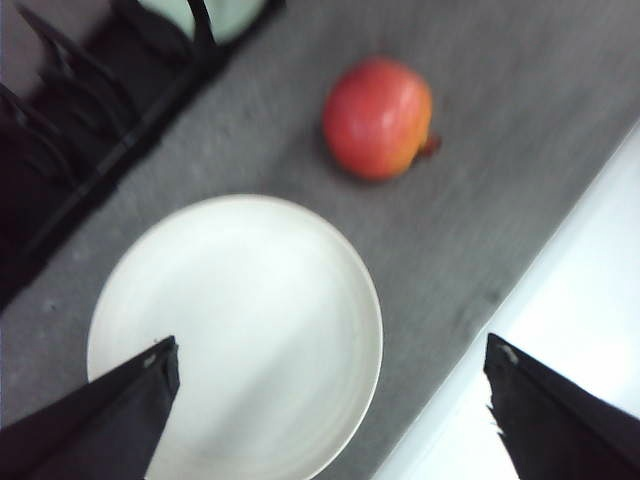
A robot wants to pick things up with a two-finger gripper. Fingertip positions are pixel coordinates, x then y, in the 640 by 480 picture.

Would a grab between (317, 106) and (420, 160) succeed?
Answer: Yes

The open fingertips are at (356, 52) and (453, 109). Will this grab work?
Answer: No

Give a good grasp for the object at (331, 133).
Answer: [[314, 119], [436, 124]]

